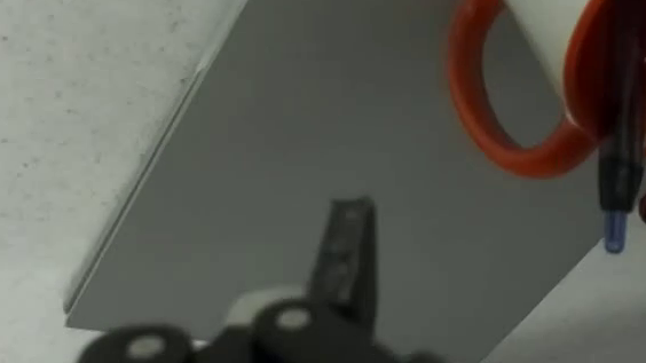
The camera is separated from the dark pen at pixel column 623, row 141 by 20.3 cm.
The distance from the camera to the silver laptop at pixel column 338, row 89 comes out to 31.4 cm.
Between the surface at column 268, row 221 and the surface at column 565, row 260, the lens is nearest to the surface at column 268, row 221.
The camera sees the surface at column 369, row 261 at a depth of 14.8 cm.
